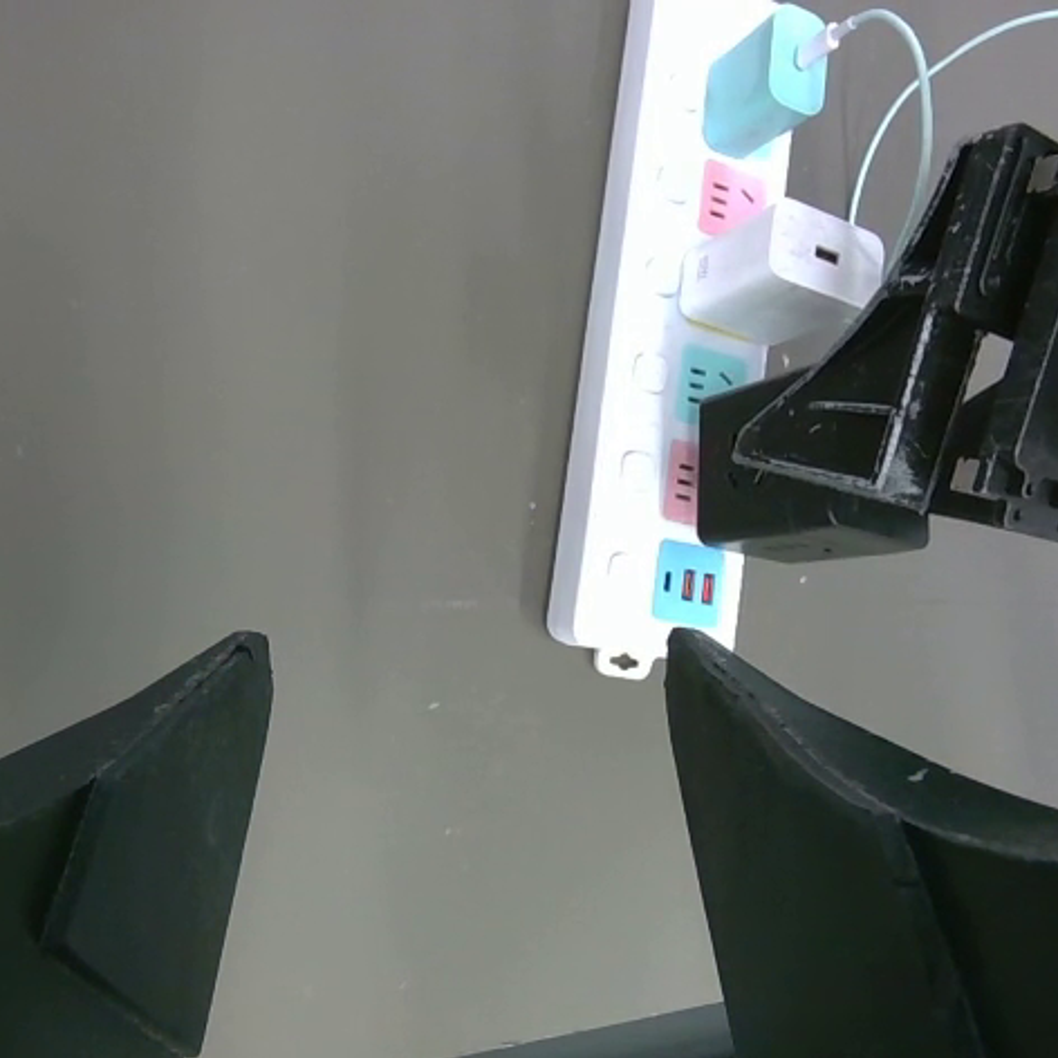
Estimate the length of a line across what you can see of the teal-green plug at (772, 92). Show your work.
Real size ≈ 4.2 cm
Endpoints: (736, 46), (799, 125)
Apparent size = √((799 − 736)² + (125 − 46)²) = 101 px
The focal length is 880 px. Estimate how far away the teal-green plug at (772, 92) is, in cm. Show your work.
Depth = focal length × real size ÷ apparent size = 880 × 4.2 ÷ 101 = 36.6 cm
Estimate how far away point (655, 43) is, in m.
0.37
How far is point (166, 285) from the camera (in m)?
0.32
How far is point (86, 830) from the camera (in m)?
0.08
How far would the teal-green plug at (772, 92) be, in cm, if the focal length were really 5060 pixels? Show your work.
Depth = focal length × real size ÷ apparent size = 5060 × 4.2 ÷ 101 = 210.4 cm
